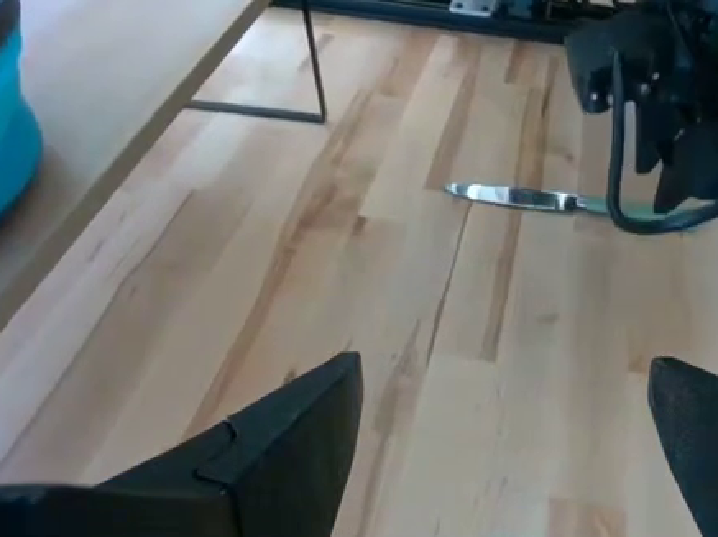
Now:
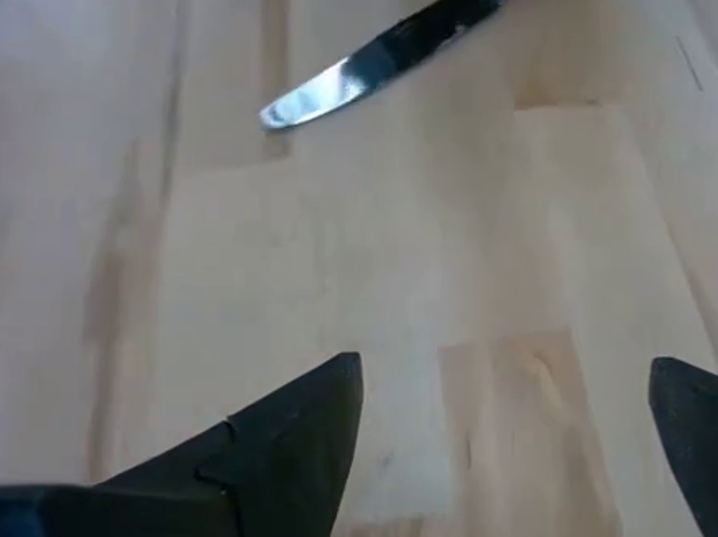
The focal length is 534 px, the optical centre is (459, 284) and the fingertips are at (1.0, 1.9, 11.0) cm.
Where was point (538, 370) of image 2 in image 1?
[602, 530]
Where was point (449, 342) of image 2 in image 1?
[556, 496]
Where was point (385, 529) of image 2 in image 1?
out of view
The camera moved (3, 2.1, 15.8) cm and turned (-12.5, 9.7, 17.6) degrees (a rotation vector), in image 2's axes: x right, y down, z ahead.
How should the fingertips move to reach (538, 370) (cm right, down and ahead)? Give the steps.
Same point in image 1: (602, 530)
Lens distortion: small, but the shift is too small to rely on once the turn is undone
Depth by eye ≈ 16.5 cm
Right of the camera = (x - centre x) × depth / focal length = (538 - 459) × 16.5 / 534 = 2.4 cm
Down from the camera = (y - centre y) × depth / focal length = (370 - 284) × 16.5 / 534 = 2.7 cm
From the fingertips = (right, down, depth) - fingertips = (2.4, 2.7, 16.5) - (1.0, 1.9, 11.0) = (1.4, 0.8, 5.5) cm
Between the fingers? no
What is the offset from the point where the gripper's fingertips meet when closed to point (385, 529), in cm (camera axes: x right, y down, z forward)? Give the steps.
Same point in image 1: out of view, so can't triangulate
Depth by eye ≈ 14.4 cm
Right of the camera = (x - centre x) × depth / focal length = (385 - 459) × 14.4 / 534 = -2.0 cm
Down from the camera = (y - centre y) × depth / focal length = (529 - 284) × 14.4 / 534 = 6.6 cm
From the fingertips = (right, down, depth) - fingertips = (-2.0, 6.6, 14.4) - (1.0, 1.9, 11.0) = (-3.0, 4.7, 3.4) cm
Between the fingers? no
